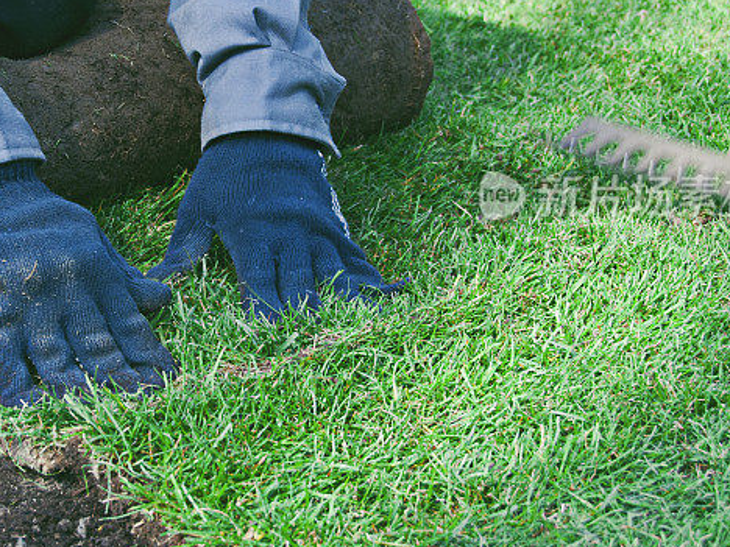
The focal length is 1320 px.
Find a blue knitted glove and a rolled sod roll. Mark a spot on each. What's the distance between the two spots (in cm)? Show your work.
Blue knitted glove: at (269, 223), depth ≈ 83.5 cm
Rolled sod roll: at (78, 106), depth ≈ 94.2 cm
Difference in the image plane ≈ 15.4 cm
Depth difference = 94.2 − 83.5 = 10.7 cm
Straight-line distance = √(difference in the image plane² + depth difference²) = √(15.4² + 10.7²) = 18.8 cm
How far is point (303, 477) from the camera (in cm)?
71.4
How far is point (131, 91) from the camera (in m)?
0.968
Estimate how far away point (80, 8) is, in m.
1.037
